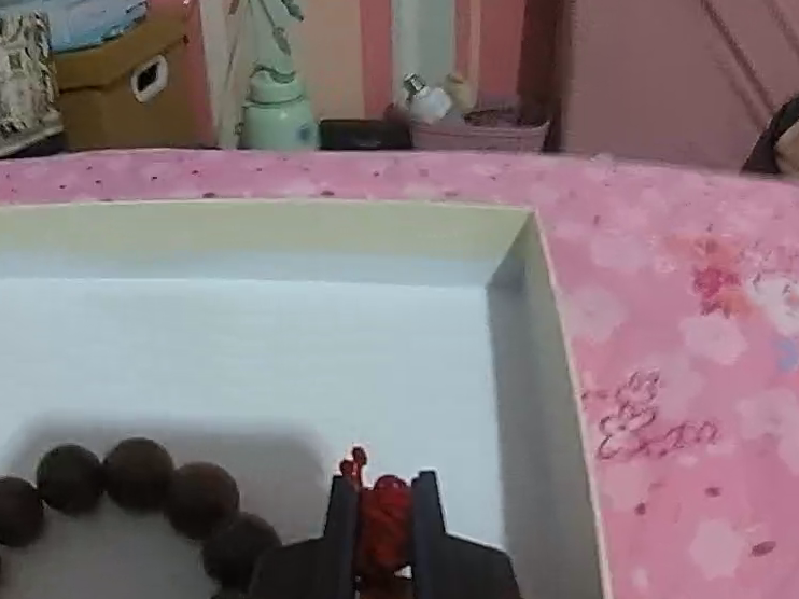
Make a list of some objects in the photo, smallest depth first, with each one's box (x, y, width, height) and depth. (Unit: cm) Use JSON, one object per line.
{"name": "brown cardboard box", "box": [53, 6, 154, 145], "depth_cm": 77.7}
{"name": "pink basket", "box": [411, 102, 138, 51], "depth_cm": 88.3}
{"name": "green bottle", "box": [239, 65, 81, 86], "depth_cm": 91.2}

